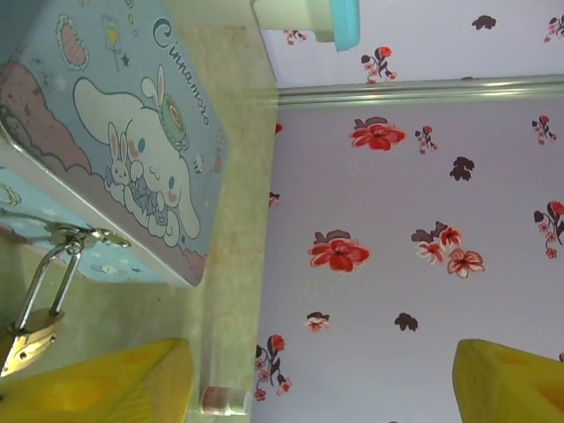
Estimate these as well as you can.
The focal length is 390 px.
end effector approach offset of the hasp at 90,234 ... 8.8 cm.
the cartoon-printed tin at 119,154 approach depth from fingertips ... 10.0 cm.
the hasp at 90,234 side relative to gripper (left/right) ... Left.
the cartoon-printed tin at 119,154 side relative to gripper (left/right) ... Left.
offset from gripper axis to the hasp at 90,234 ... 11.3 cm left and 2.9 cm down.
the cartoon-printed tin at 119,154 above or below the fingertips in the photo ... Above.
